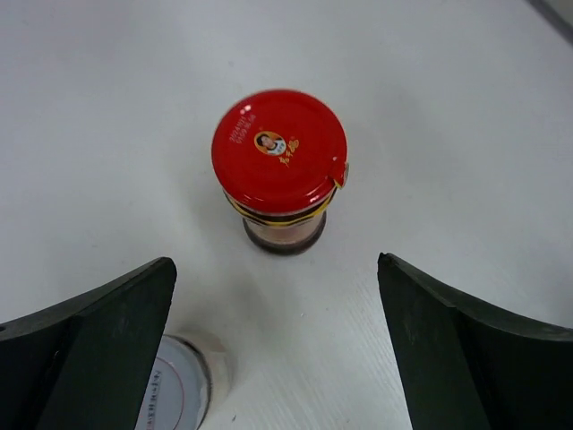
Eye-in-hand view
### Depth to the spot at x=176, y=374, please.
17.7cm

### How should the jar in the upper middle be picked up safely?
Grip it firmly around its sides and keep it upright, since it may be breakable.

### farther from camera: the spot at x=6, y=136 than the red-lidded jar at pixel x=278, y=153?
yes

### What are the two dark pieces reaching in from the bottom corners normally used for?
They are gripper fingers, used for grasping and holding objects.

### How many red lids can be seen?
There is one red lid.

